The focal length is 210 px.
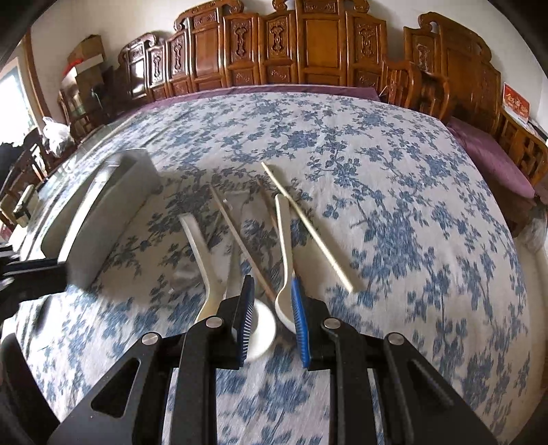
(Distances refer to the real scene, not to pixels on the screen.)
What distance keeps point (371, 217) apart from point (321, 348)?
0.17 m

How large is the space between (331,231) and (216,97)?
57.4cm

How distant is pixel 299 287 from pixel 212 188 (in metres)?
0.19

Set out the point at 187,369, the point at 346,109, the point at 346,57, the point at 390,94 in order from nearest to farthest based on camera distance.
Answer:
the point at 187,369, the point at 346,109, the point at 390,94, the point at 346,57

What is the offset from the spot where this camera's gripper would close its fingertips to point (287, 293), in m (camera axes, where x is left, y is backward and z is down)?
(-0.010, -0.026, 0.011)

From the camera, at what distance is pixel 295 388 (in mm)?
117

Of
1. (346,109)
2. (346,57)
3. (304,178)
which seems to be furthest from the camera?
(346,57)

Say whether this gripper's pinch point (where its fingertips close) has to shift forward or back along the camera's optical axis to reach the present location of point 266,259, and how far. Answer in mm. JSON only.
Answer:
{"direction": "forward", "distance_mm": 56}

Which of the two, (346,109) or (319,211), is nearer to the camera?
(319,211)

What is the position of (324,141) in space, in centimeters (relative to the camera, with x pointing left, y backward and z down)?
(-8.1, -30.0, -13.9)

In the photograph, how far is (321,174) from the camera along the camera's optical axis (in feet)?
0.82

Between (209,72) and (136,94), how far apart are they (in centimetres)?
78.2

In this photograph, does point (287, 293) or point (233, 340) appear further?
point (287, 293)

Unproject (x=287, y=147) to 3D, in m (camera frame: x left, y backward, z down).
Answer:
(-0.022, -0.297, -0.124)

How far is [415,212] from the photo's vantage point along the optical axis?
0.659 ft

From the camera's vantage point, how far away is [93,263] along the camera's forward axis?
17.8 cm

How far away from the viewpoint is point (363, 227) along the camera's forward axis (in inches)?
7.69

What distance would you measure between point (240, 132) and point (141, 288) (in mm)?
299

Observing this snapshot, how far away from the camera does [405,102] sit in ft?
1.57

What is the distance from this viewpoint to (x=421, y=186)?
0.23m

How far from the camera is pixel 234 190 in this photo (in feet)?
0.81

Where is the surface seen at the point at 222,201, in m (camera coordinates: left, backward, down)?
(0.058, -0.236, -0.034)

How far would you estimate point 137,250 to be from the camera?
0.20 m

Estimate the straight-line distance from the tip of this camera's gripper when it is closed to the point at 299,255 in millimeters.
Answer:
61

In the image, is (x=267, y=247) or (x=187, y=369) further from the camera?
(x=267, y=247)

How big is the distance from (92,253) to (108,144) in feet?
1.70

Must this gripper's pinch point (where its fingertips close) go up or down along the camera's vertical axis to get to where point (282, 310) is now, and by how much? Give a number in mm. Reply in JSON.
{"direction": "down", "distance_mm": 21}
